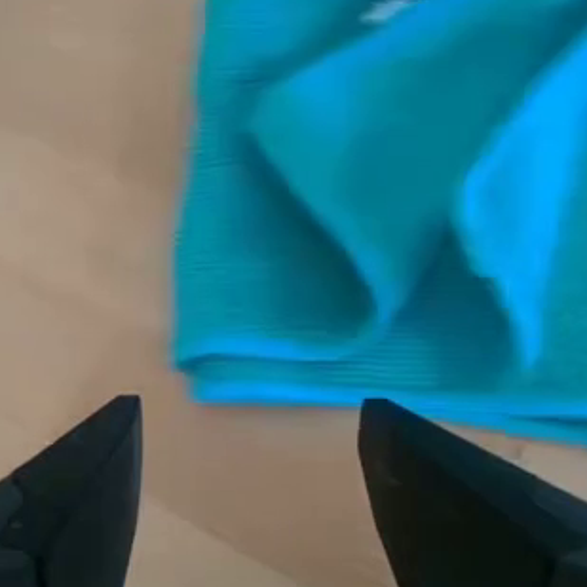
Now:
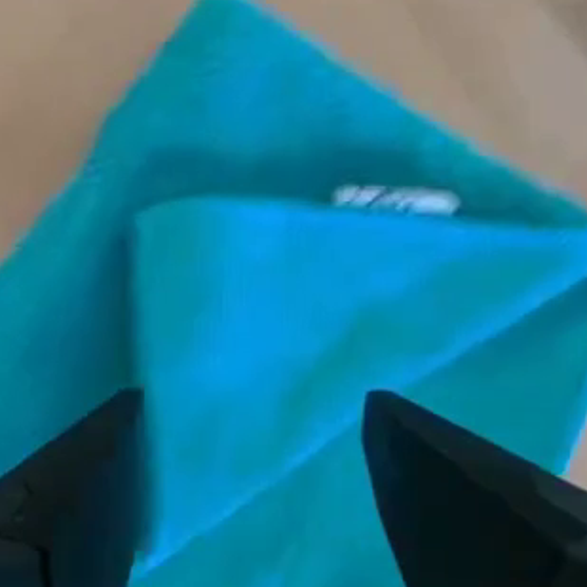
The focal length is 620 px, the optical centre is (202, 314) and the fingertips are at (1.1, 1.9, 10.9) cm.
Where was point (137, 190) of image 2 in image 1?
[240, 110]
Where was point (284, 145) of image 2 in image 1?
[309, 20]
